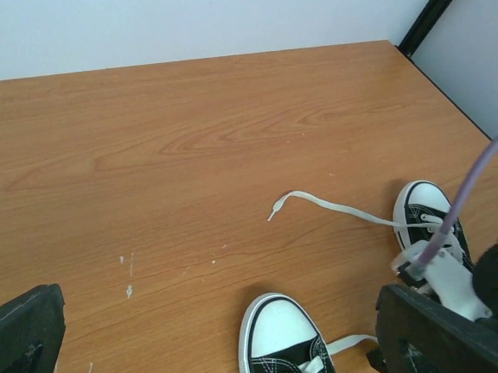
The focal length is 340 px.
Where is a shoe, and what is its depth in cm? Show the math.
Location: (284, 355)
Edge pixels: (239, 341), (323, 341)
Apparent size = 323 - 239 = 84 px
True size ~ 8.4 cm
Depth = focal length * true size / apparent size = 340 * 8.4 / 84 = 34.0 cm
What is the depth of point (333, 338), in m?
0.38
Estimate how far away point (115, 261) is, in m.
0.39
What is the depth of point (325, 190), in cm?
49.3
